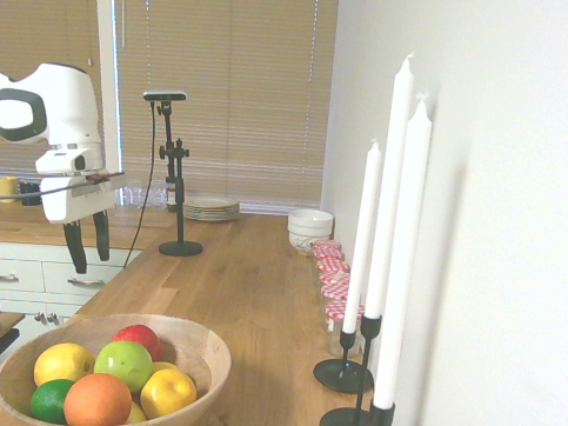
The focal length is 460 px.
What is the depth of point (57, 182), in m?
0.739
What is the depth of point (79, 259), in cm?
81.6
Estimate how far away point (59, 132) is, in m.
0.770
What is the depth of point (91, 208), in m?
0.827
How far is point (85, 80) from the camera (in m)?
0.768
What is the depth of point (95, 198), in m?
0.845
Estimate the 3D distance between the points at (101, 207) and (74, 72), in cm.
23.5
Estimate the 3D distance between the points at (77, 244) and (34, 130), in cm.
19.9
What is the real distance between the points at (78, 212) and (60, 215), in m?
0.042
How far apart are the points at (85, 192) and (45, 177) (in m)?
0.075
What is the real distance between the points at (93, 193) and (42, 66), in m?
0.218
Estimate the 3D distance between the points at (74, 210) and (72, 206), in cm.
0.9
